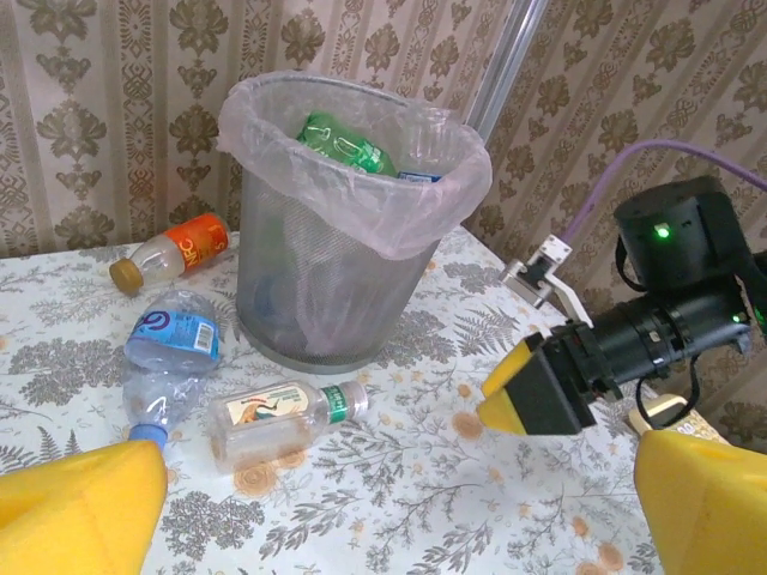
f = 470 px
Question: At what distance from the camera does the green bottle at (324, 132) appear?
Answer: 21.7 inches

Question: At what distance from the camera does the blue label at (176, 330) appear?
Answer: 19.7 inches

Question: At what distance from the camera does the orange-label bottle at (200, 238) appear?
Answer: 24.5 inches

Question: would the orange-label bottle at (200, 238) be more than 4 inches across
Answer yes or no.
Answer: no

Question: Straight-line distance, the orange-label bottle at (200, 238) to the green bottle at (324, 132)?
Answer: 8.8 inches

